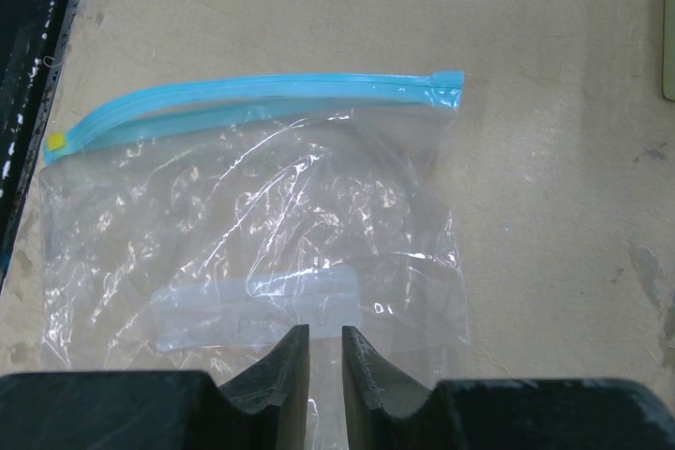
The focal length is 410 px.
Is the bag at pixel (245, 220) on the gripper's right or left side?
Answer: Pretty sure it's left.
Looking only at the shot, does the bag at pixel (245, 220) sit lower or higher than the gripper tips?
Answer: The bag at pixel (245, 220) is higher in the shot.
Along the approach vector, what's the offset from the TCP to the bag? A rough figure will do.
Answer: It's 10cm.
